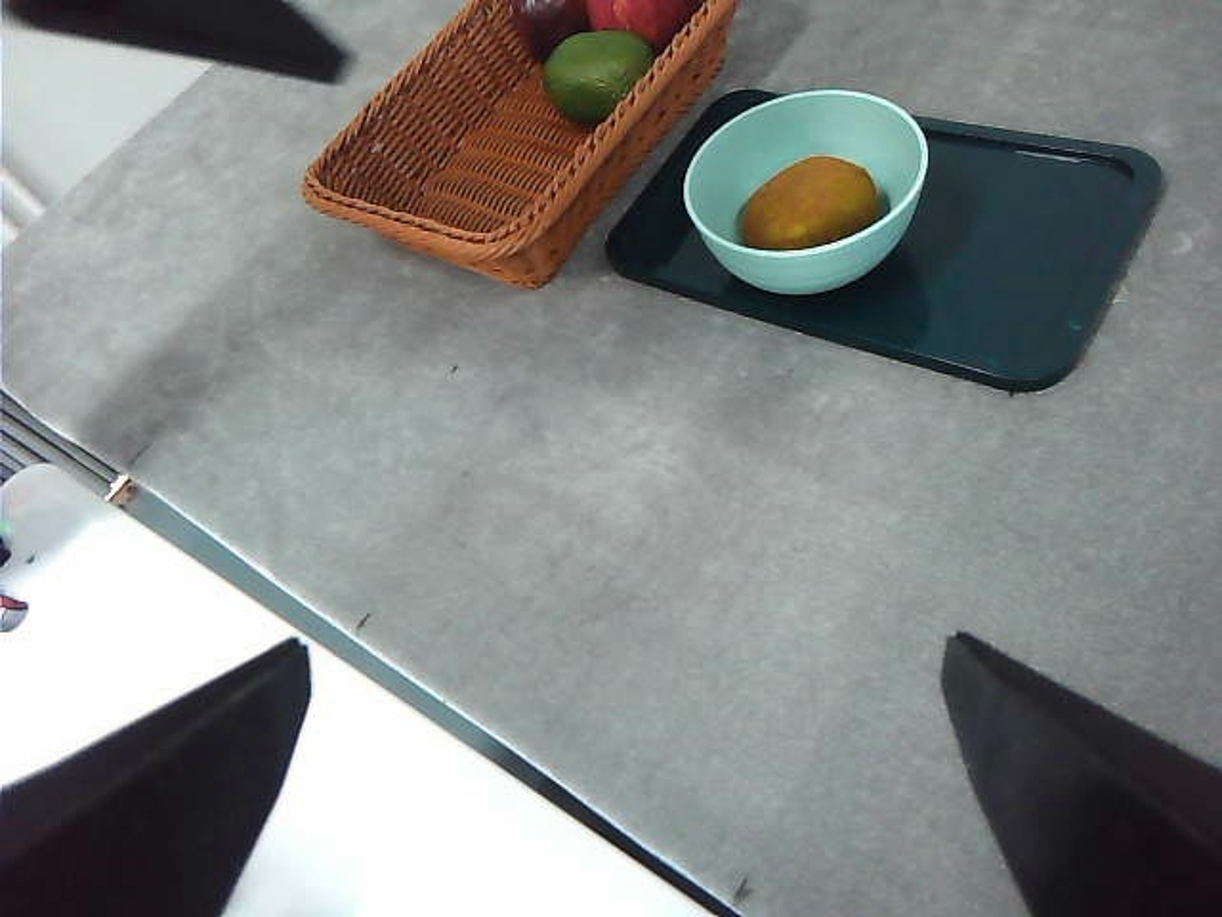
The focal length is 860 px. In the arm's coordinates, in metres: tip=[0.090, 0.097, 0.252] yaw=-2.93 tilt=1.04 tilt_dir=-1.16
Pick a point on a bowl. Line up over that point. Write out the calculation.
Bowl: at (863, 128)
Where the gripper would land: below the picture
Gap right in the picture ≈ 0.070 m
Gap up in the picture ≈ 0.359 m
Picture right, in the arm's axes = (cos(yaw), sin(yaw)) = (cos(-2.93), sin(-2.93)) = (-0.978, -0.210)
Picture up, in the arm's axes = (-sin(yaw), cos(yaw)) = (0.210, -0.978)
Move = gap right · picture right + gap up · picture up = 0.070 · (-0.978, -0.210) + 0.359 · (0.210, -0.978) = (0.007, -0.366) m
Target = tip + move = (0.090, 0.097) + (0.007, -0.366) = (0.097, -0.269) m
Distance to move = √(0.007² + (-0.366)²) = 0.366 m
Lined up before the move (within 0.02 m)? 0.366 ≥ 0.02, so no
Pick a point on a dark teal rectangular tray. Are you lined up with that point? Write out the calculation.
Dark teal rectangular tray: at (995, 287)
Where the gripper would land: below the picture
Gap right in the picture ≈ 0.117 m
Gap up in the picture ≈ 0.275 m
Picture right, in the arm's axes = (cos(yaw), sin(yaw)) = (cos(-2.93), sin(-2.93)) = (-0.978, -0.210)
Picture up, in the arm's axes = (-sin(yaw), cos(yaw)) = (0.210, -0.978)
Move = gap right · picture right + gap up · picture up = 0.117 · (-0.978, -0.210) + 0.275 · (0.210, -0.978) = (-0.057, -0.294) m
Target = tip + move = (0.090, 0.097) + (-0.057, -0.294) = (0.033, -0.197) m
Distance to move = √((-0.057)² + (-0.294)²) = 0.299 m
Lined up (within 0.02 m)? 0.299 ≥ 0.02, so no
